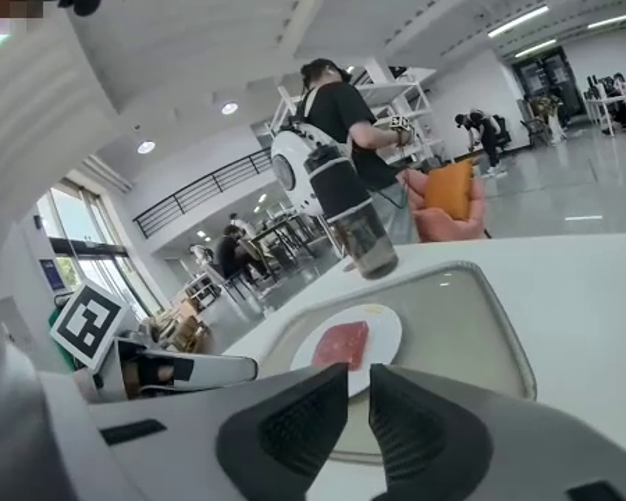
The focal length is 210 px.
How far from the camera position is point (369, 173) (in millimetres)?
956

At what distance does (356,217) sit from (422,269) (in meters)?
0.140

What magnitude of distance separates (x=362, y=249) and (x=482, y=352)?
26.5cm

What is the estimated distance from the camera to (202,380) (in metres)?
0.163

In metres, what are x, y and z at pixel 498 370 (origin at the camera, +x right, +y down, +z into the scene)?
(0.137, 0.094, 0.106)

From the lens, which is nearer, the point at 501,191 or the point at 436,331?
the point at 436,331

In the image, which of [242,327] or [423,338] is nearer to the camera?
[423,338]

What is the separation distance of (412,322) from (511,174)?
417.3 cm

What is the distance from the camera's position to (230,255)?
11.434 ft

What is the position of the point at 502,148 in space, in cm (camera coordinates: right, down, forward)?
(434.7, -257.1, 344.0)

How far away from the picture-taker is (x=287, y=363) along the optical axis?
0.299 m

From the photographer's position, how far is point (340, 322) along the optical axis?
0.994ft

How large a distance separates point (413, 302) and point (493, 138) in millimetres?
4941

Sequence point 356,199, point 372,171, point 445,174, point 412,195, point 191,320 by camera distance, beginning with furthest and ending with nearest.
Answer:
point 191,320 → point 412,195 → point 445,174 → point 372,171 → point 356,199

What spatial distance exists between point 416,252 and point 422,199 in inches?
55.46

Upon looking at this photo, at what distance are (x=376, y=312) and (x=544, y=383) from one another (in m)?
0.210

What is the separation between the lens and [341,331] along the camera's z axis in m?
0.250

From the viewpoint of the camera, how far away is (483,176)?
10.290 feet

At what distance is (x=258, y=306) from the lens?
266.6cm

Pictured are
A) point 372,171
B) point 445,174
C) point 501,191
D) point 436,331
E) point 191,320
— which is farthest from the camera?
point 191,320

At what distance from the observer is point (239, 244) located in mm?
3524

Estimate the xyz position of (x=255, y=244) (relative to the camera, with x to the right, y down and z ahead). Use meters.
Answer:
(-0.850, -0.093, 3.146)

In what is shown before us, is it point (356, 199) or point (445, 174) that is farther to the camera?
point (445, 174)
